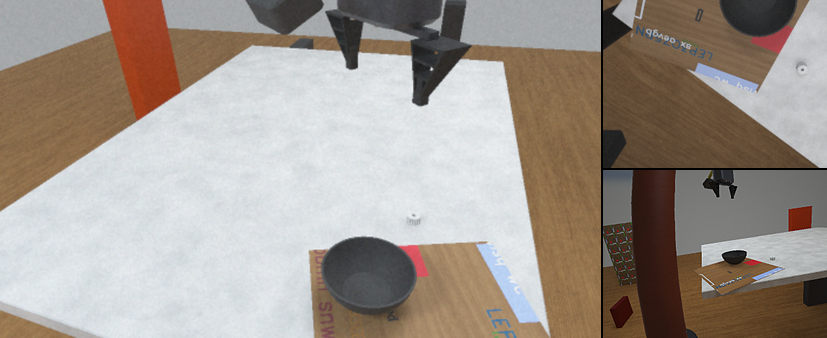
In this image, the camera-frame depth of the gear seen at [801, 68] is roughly 38.9 centimetres.
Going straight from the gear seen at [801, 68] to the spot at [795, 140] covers 22.5 centimetres.
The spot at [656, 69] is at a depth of 167.2 centimetres.
